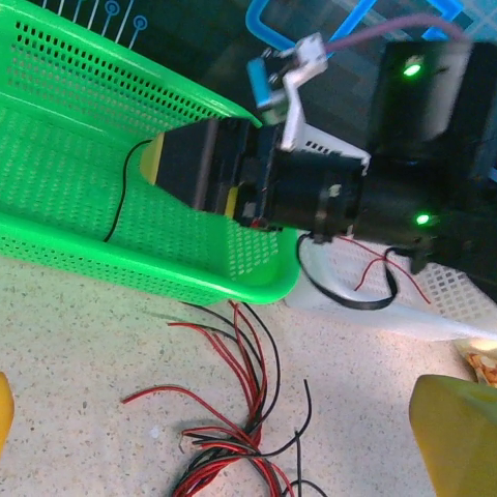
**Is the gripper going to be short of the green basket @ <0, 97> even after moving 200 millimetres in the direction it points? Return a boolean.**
true

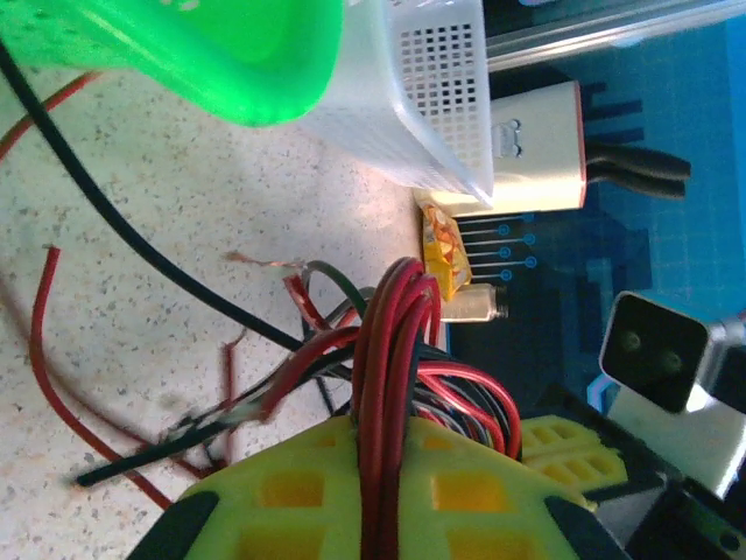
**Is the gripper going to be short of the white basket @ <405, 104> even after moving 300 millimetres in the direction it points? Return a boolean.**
false

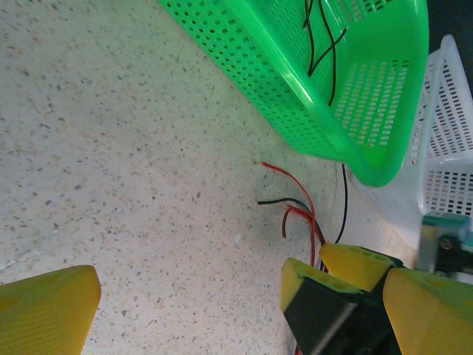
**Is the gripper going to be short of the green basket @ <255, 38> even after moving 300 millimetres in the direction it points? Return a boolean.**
false

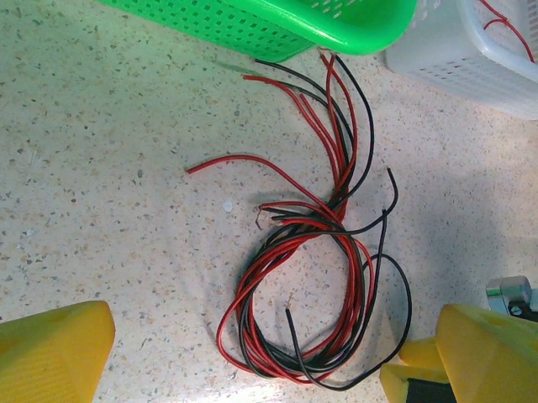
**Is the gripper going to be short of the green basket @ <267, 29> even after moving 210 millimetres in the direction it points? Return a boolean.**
false

